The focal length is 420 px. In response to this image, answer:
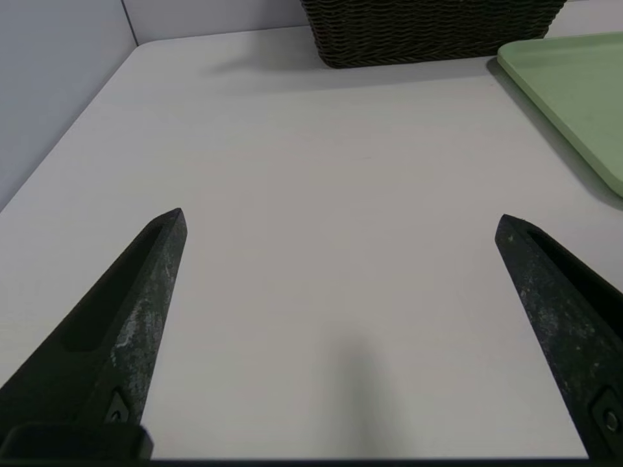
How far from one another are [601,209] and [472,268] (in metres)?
0.097

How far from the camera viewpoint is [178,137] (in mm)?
372

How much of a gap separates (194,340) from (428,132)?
0.240m

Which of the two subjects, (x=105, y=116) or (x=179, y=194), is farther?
(x=105, y=116)

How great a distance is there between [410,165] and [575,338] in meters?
0.233

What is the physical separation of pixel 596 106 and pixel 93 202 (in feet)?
1.317

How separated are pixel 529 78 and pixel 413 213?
223 millimetres

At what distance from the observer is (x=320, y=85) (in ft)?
1.382

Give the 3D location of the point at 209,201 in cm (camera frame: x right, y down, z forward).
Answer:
(-7.3, -2.3, 29.9)

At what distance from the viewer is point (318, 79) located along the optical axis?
43.2cm

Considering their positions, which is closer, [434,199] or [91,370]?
[91,370]

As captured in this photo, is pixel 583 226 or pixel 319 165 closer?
pixel 583 226

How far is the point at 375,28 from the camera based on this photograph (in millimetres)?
413

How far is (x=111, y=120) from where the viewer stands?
1.354 ft

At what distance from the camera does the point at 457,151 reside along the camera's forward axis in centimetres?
31.3

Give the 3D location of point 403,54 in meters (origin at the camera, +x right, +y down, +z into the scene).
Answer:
(0.096, -0.186, 0.437)

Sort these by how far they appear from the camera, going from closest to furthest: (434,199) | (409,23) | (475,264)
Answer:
(475,264) → (434,199) → (409,23)

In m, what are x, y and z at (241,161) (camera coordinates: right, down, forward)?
(-0.056, -0.057, 0.334)

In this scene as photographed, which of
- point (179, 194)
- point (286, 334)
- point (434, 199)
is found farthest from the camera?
point (179, 194)

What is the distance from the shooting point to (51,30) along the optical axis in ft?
1.322

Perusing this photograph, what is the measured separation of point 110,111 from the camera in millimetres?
429

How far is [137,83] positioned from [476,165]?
1.265ft

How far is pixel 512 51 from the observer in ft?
1.390
